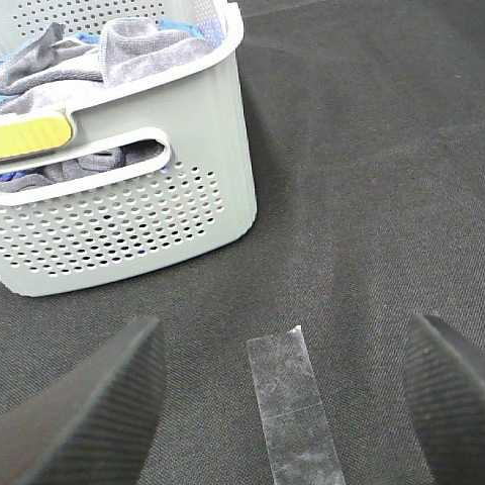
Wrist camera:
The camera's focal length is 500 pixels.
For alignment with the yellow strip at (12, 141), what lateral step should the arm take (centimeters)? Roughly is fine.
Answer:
16 left
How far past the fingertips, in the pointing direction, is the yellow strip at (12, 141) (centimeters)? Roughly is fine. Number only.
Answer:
19
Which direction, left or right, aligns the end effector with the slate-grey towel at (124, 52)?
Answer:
left
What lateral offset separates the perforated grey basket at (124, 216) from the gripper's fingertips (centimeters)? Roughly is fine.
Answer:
12 left
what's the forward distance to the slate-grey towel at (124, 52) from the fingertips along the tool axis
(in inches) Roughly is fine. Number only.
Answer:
14
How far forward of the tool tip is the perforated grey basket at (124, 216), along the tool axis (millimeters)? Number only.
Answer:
253
